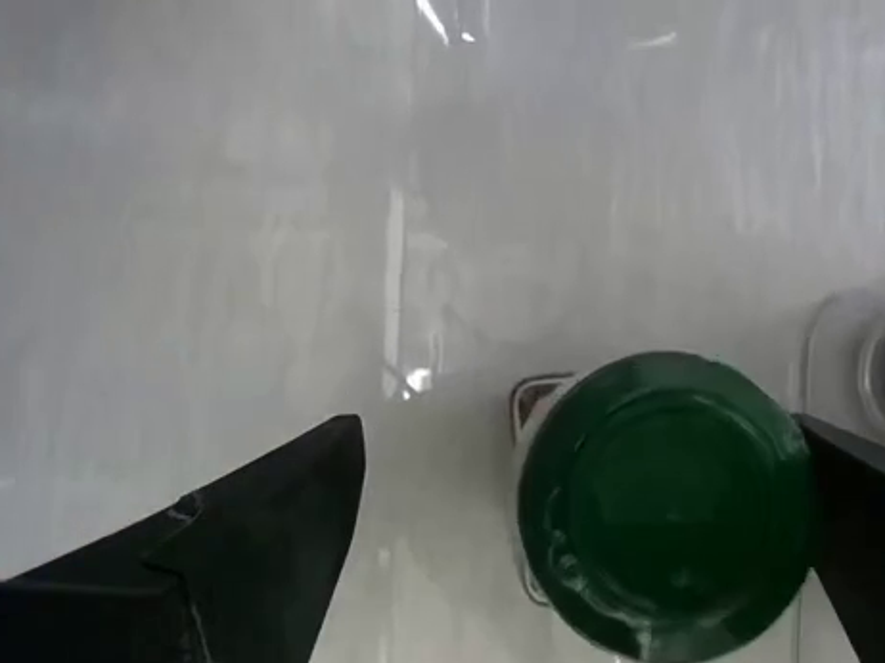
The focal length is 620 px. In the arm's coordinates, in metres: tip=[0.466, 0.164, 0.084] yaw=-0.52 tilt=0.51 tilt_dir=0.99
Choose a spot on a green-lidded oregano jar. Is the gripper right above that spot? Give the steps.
Green-lidded oregano jar: pixel (667, 502)
Going straight down, the gripper lands at: (584, 450)
Gap right in the image ~ 0.007 m
Gap up in the image ~ -0.006 m
Image right, in the arm's axes = (cos(yaw), sin(yaw)) = (cos(-0.52), sin(-0.52)) = (0.868, -0.497)
Image up, in the arm's axes = (-sin(yaw), cos(yaw)) = (0.497, 0.868)
Move = gap right * image right + gap up * image up = 0.007 * (0.868, -0.497) + (-0.006) * (0.497, 0.868) = (0.003, -0.009) m
New position = tip + move = (0.466, 0.164) + (0.003, -0.009) = (0.469, 0.155) m
Distance to move = sqrt(0.003**2 + (-0.009)**2) = 0.009 m
Lined up (within 0.02 m)? 0.009 < 0.02, so yes
